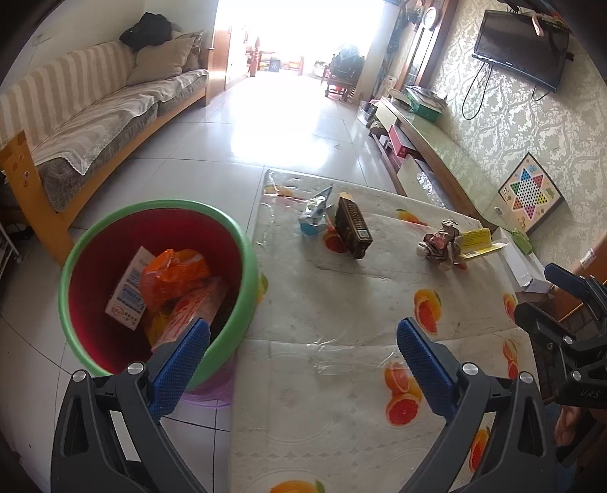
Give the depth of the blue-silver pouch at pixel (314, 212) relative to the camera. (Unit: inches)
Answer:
12.0
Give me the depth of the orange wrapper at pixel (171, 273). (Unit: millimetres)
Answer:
246
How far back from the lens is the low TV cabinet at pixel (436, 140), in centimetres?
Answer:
104.3
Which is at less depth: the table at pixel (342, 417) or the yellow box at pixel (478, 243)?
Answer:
table
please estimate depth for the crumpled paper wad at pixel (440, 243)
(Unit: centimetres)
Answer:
30.9
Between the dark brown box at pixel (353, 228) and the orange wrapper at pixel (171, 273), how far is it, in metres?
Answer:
0.229
